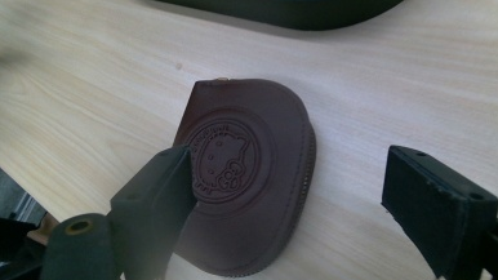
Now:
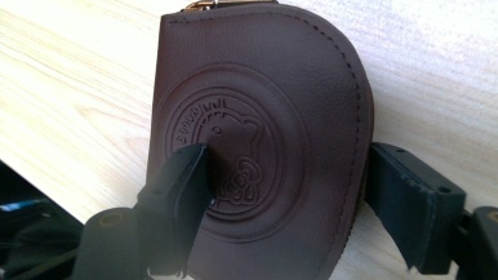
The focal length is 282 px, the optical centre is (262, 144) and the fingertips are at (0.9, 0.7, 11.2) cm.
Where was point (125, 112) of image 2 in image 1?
[147, 146]
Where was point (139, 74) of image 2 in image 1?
[167, 121]
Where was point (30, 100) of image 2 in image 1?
[68, 136]
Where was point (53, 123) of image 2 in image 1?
[82, 153]
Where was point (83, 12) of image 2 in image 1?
[136, 82]
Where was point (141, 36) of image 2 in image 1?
[175, 99]
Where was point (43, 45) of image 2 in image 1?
[96, 100]
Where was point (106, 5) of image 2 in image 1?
[154, 79]
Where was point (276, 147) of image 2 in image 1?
[255, 153]
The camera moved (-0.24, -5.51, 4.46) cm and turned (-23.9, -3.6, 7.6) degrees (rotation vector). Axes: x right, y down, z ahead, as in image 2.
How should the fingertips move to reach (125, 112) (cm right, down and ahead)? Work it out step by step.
Same point in image 1: (147, 146)
Lens distortion: small
Without the rotation = (147, 146) rotated by (23.9, 3.6, -7.6) degrees = (153, 39)
Disparity in y = 39 - 112 = -73 px
Pixels from centre = 39 - 144 = -105 px
Depth = (focal length × move down - pixels from centre × move ahead) / disparity = (282 × (-5.51) - (-105) × 4.46) / (-73) = (-1553.82 - (-468.3)) / (-73) = -1085.52 / (-73) = 14.9 cm
Right of the camera = (x - centre x) × depth / focal length = (125 - 262) × 14.9 / 282 = -7.2 cm
Down from the camera = (y - centre y) × depth / focal length = (112 - 144) × 14.9 / 282 = -1.7 cm
Offset = (right, down, depth) - fingertips = (-7.2, -1.7, 14.9) - (0.9, 0.7, 11.2) = (-8.1, -2.4, 3.7) cm
Between the fingers? no
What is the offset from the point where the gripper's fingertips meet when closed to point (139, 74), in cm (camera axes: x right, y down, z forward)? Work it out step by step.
Same point in image 1: (167, 121)
Lens distortion: small
Without the rotation = (167, 121) rotated by (23.9, 3.6, -7.6) degrees = (165, 7)
Disparity in y = 7 - 74 = -67 px
Pixels from centre = 7 - 144 = -137 px
Depth = (focal length × move down - pixels from centre × move ahead) / disparity = (282 × (-5.51) - (-137) × 4.46) / (-67) = (-1553.82 - (-611.02)) / (-67) = -942.8 / (-67) = 14.1 cm
Right of the camera = (x - centre x) × depth / focal length = (139 - 262) × 14.1 / 282 = -6.1 cm
Down from the camera = (y - centre y) × depth / focal length = (74 - 144) × 14.1 / 282 = -3.5 cm
Offset = (right, down, depth) - fingertips = (-6.1, -3.5, 14.1) - (0.9, 0.7, 11.2) = (-7.0, -4.2, 2.9) cm
Between the fingers? no
